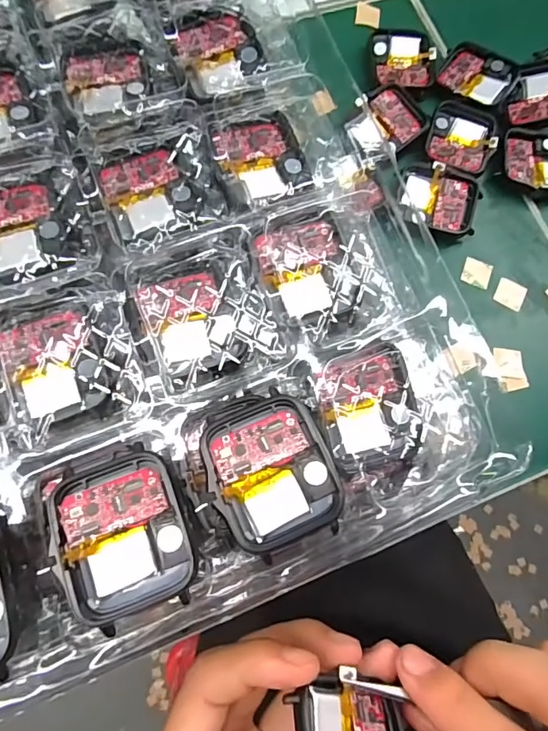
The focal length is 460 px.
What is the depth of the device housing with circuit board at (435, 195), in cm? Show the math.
Edge pixels: (399, 198), (480, 198)
True size ≈ 4.5 cm
Apparent size = 480 − 399 = 81 px
Distance from the camera = focal length × true size / apparent size = 460 × 4.5 / 81 = 25.6 cm
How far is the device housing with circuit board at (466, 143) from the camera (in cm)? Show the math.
Edge pixels: (430, 124), (497, 150)
True size ≈ 4.1 cm
Apparent size = √((497 − 430)² + (150 − 124)²) = 72 px
Distance from the camera = focal length × true size / apparent size = 460 × 4.1 / 72 = 26.2 cm
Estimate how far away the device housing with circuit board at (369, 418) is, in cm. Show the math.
Edge pixels: (349, 354), (381, 469)
True size ≈ 4.3 cm
Apparent size = √((381 − 349)² + (469 − 354)²) = 119 px
Distance from the camera = focal length × true size / apparent size = 460 × 4.3 / 119 = 16.6 cm
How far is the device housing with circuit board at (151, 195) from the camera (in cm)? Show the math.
Edge pixels: (110, 210), (195, 181)
True size ≈ 3.6 cm
Apparent size = √((195 − 110)² + (210 − 181)²) = 90 px
Distance from the camera = focal length × true size / apparent size = 460 × 3.6 / 90 = 18.4 cm
